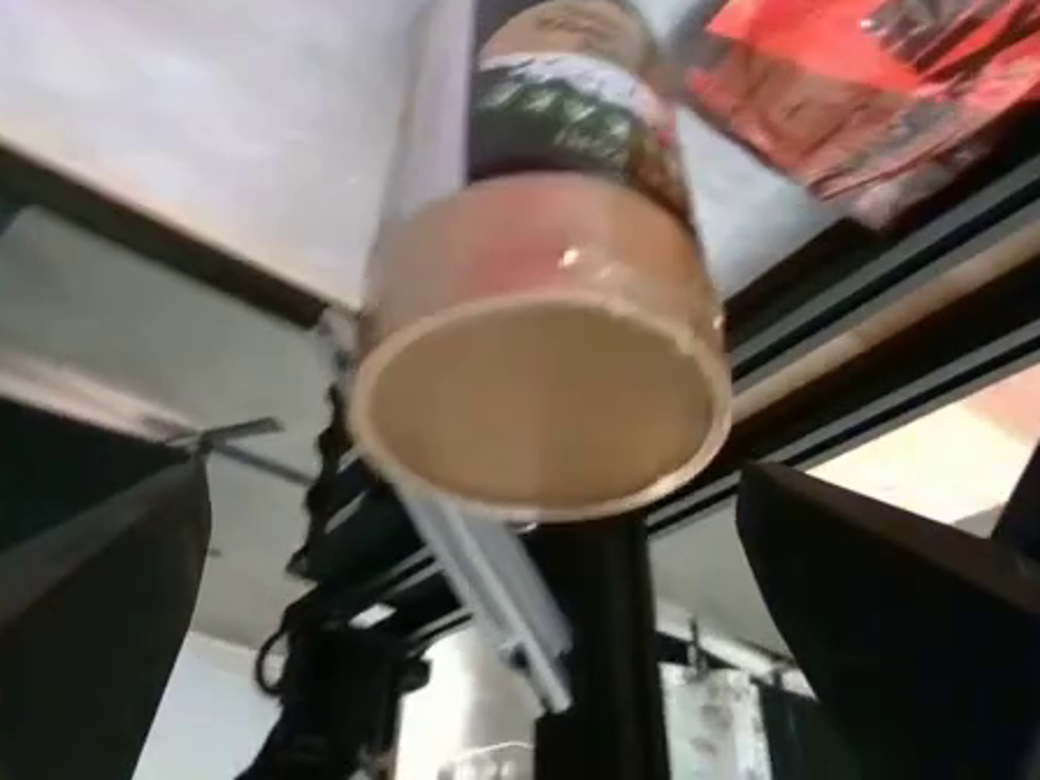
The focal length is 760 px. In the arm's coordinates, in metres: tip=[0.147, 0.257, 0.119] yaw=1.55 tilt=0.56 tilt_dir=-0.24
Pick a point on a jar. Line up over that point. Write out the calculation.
Jar: at (546, 258)
Going straight down, the gripper lands at: (497, 375)
Gap right in the picture ≈ 0.004 m
Gap up in the picture ≈ 0.024 m
Picture right, in the arm's axes = (cos(yaw), sin(yaw)) = (cos(1.55), sin(1.55)) = (0.021, 1.000)
Picture up, in the arm's axes = (-sin(yaw), cos(yaw)) = (-1.000, 0.021)
Move = gap right * picture right + gap up * picture up = 0.004 * (0.021, 1.000) + 0.024 * (-1.000, 0.021) = (-0.024, 0.005) m
Goal = tip + move = (0.147, 0.257) + (-0.024, 0.005) = (0.123, 0.262) m
Distance to move = sqrt((-0.024)^2 + 0.005^2) = 0.025 m
Already lined up (within 0.02 m)? 0.025 >= 0.02, so no
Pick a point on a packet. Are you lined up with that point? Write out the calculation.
Packet: at (897, 42)
Going straight down, the gripper lands at: (497, 375)
Gap right in the picture ≈ 0.085 m
Gap up in the picture ≈ 0.007 m
Picture right, in the arm's axes = (cos(yaw), sin(yaw)) = (cos(1.55), sin(1.55)) = (0.021, 1.000)
Picture up, in the arm's axes = (-sin(yaw), cos(yaw)) = (-1.000, 0.021)
Move = gap right * picture right + gap up * picture up = 0.085 * (0.021, 1.000) + 0.007 * (-1.000, 0.021) = (-0.005, 0.085) m
Goal = tip + move = (0.147, 0.257) + (-0.005, 0.085) = (0.142, 0.342) m
Distance to move = sqrt((-0.005)^2 + 0.085^2) = 0.085 m
Lined up (within 0.02 m)? 0.085 >= 0.02, so no
